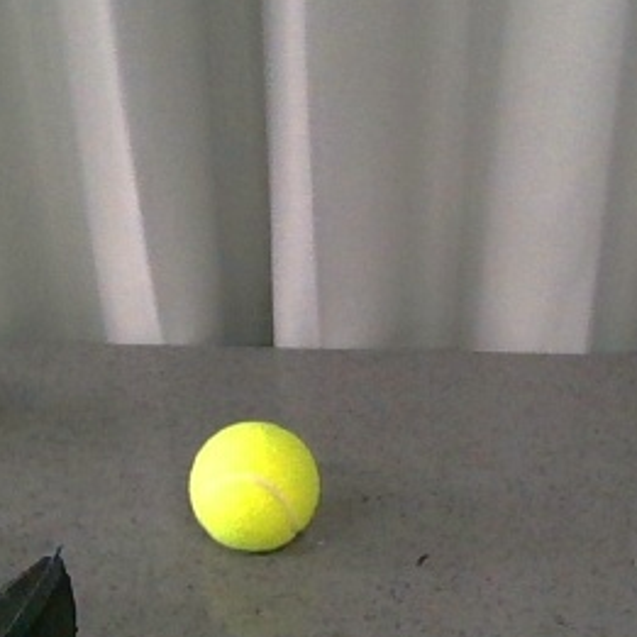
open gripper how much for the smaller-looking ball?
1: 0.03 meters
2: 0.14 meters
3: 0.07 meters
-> 3
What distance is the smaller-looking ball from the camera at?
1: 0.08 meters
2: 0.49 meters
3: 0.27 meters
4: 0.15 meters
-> 2
